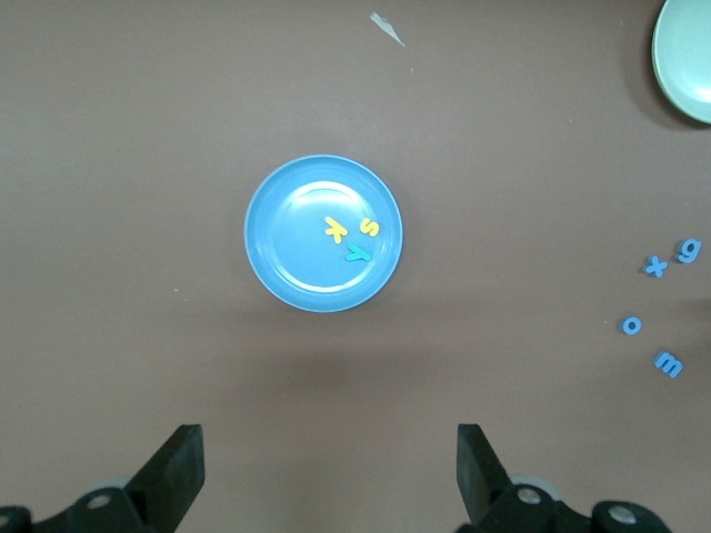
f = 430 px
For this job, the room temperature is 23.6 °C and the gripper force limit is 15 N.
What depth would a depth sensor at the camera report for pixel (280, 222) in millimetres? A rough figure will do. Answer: 550 mm
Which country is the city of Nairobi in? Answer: Nairobi is in Kenya.
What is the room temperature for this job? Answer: The room temperature is 23.6 °C.
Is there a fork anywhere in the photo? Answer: No, there is no fork in the photo.
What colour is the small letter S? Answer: The letter S is yellow.
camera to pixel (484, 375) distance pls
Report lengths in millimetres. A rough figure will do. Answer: 597 mm
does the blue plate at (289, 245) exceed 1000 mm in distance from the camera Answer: no
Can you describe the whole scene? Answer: A round blue plate holding three small letters sits on a plain grey-brown surface, with four blue letters lying loose to the right. Part of a pale green dish shows in the top right corner, and two dark gripper fingers reach in from the bottom edge.
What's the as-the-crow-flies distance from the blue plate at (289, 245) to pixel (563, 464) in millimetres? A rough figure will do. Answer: 502 mm
